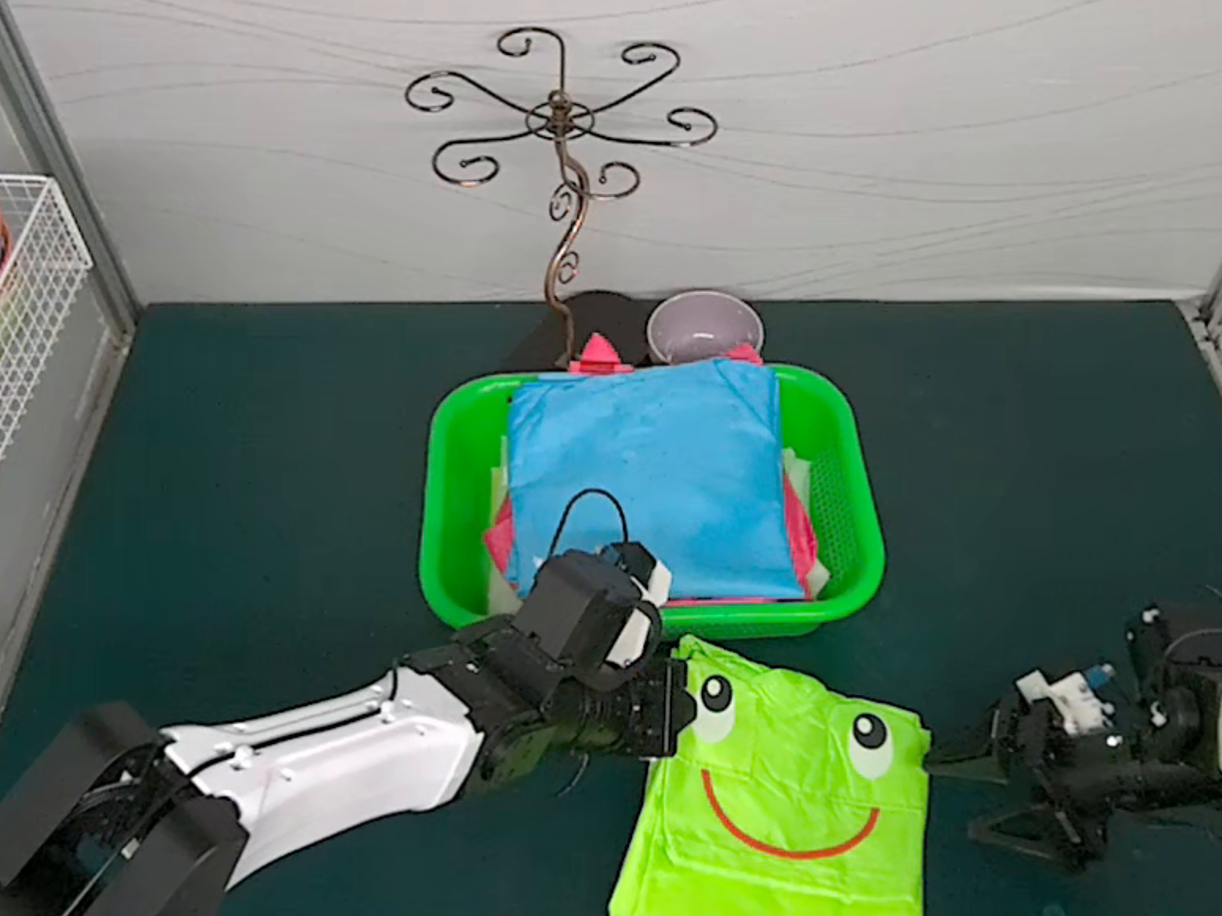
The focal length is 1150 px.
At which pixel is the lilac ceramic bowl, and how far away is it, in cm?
(681, 327), 114.5 cm
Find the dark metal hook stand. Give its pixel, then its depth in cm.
(469, 160), 87.3 cm
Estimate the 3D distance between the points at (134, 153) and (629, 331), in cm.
49.8
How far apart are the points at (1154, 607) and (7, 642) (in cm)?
95.2
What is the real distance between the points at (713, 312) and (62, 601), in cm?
65.8
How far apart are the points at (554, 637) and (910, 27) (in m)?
0.636
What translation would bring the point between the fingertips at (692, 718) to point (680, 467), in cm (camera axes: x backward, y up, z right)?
-12.5, 18.4, -0.4
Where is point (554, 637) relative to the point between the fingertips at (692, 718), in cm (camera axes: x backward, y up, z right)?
18.2, 9.6, -9.3
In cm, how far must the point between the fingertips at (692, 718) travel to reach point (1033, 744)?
24.3
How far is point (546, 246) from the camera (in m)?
1.029
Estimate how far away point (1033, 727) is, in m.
0.810
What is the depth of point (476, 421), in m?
1.030
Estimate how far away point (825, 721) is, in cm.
90.6
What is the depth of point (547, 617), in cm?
69.4
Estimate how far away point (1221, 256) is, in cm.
122.4
